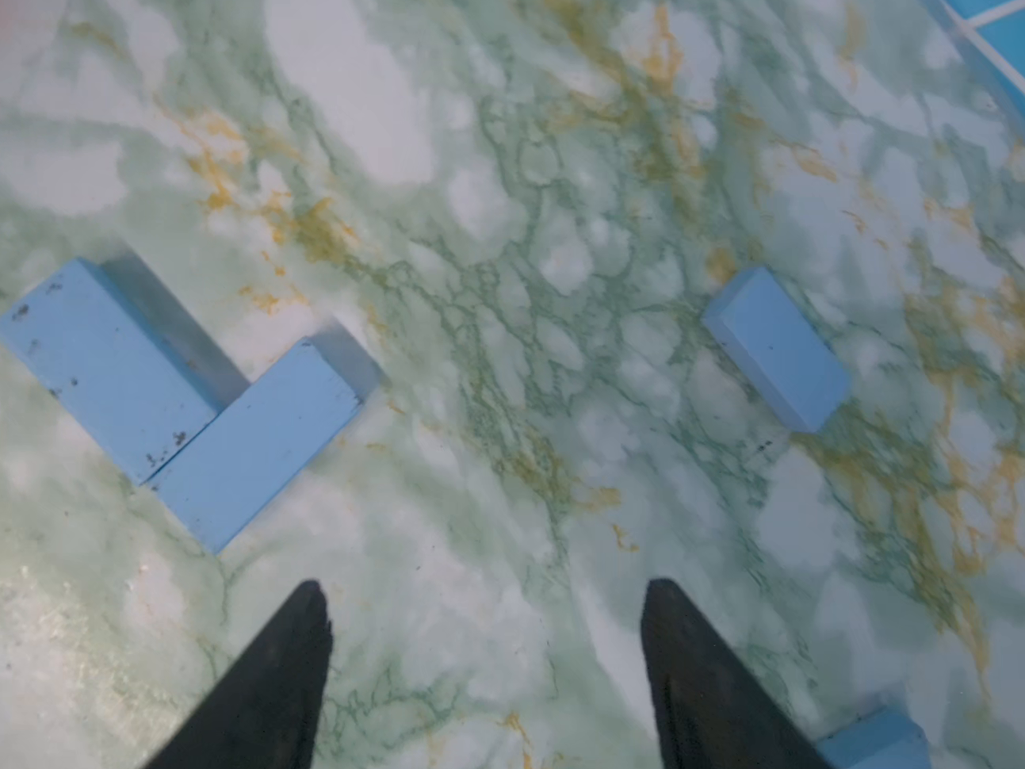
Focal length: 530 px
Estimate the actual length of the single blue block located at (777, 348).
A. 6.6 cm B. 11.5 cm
A. 6.6 cm
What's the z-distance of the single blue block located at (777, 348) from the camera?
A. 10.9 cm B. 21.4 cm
B. 21.4 cm
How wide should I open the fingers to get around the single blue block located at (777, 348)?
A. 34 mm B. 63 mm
A. 34 mm
